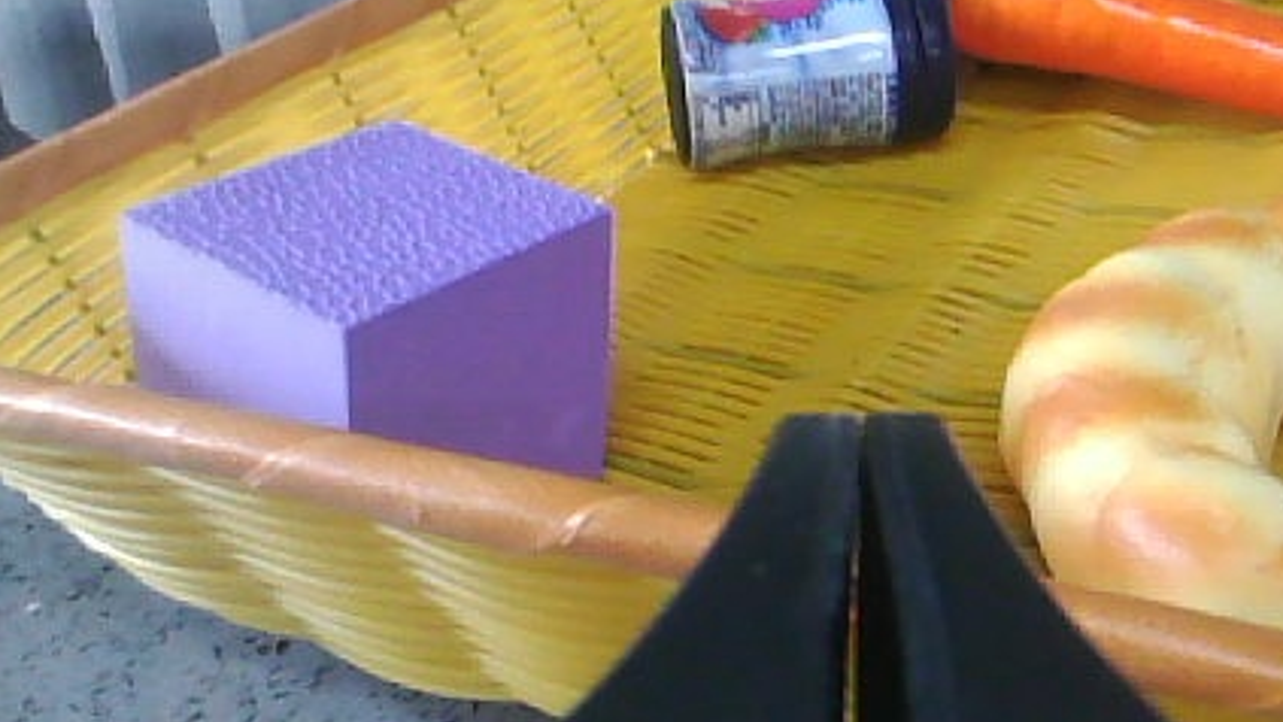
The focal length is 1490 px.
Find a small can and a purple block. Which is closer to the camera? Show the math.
Small can: pixel (844, 65), depth ≈ 40.6 cm
Purple block: pixel (386, 283), depth ≈ 24.7 cm
Depths: 24.7 < 40.6
Answer: purple block
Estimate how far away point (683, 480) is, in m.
0.30
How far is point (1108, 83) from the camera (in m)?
0.46
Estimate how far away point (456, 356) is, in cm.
25.5
